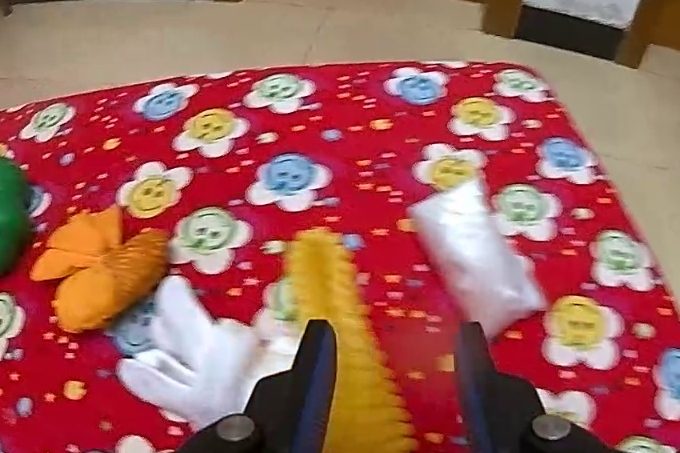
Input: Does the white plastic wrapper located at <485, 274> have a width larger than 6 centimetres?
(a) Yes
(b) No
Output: (b)
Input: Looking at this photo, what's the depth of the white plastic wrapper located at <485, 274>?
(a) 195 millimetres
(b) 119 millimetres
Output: (a)
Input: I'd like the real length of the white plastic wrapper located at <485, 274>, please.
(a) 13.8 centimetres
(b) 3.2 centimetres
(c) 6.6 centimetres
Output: (c)
